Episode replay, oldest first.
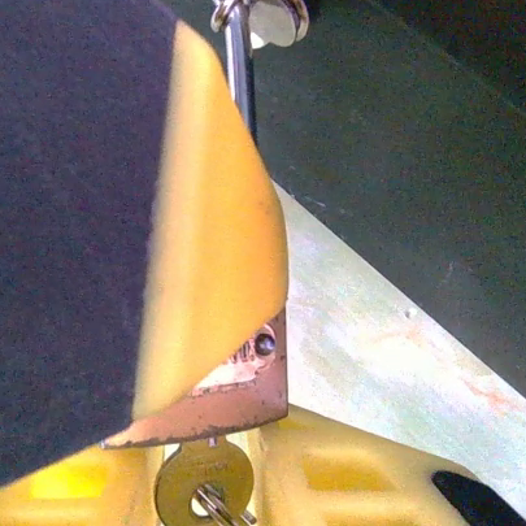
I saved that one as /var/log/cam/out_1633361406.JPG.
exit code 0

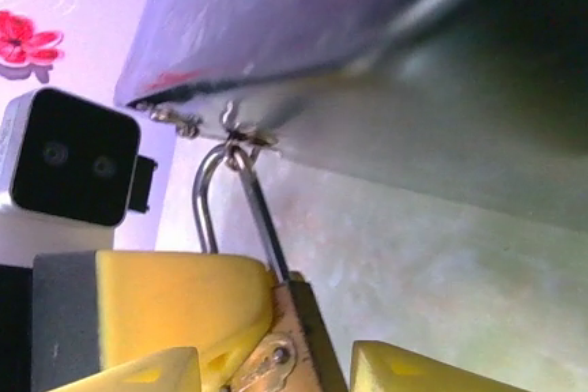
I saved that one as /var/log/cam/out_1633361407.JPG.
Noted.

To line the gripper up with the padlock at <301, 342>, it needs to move 0.5 centimeters right.
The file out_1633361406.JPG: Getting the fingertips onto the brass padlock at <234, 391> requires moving 0.4 centimeters right, 2.0 centimeters up and 1.4 centimeters back.
